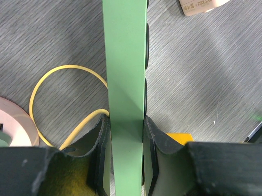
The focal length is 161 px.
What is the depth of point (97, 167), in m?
0.069
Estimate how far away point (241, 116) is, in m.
0.288
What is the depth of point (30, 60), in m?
0.152
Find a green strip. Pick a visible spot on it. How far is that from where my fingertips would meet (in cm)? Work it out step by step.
Where the fingertips would meet: pixel (127, 118), depth: about 14.9 cm
Green strip: pixel (125, 61), depth: about 11.2 cm
Ahead = object depth - fingertip depth = 11.2 - 14.9 = -3.7 cm
Right of the fingertips: about -0.1 cm
Down from the fingertips: about -4.4 cm
Total distance = sqrt(ahead^2 + right^2 + down^2) = sqrt((-3.7)^2 + (-0.1)^2 + (-4.4)^2) = 5.7 cm
